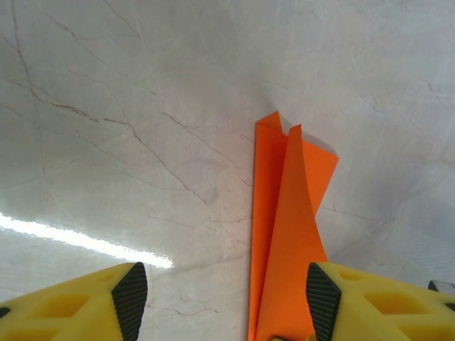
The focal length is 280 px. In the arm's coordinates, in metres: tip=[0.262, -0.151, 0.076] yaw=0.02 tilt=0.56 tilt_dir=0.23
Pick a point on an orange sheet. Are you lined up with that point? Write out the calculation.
Orange sheet: at (294, 170)
Where the gripper would land: (162, 206)
Error right in the image ≈ 0.068 m
Error up in the image ≈ 0.013 m
Image right, in the arm's axes = (cos(yaw), sin(yaw)) = (cos(0.02), sin(0.02)) = (1.000, 0.020)
Image up, in the arm's axes = (-sin(yaw), cos(yaw)) = (-0.020, 1.000)
Move = error right * image right + error up * image up = 0.068 * (1.000, 0.020) + 0.013 * (-0.020, 1.000) = (0.068, 0.014) m
New position = tip + move = (0.262, -0.151) + (0.068, 0.014) = (0.330, -0.137) m
Distance to move = sqrt(0.068^2 + 0.014^2) = 0.069 m
Lined up (within 0.02 m)? 0.069 >= 0.02, so no
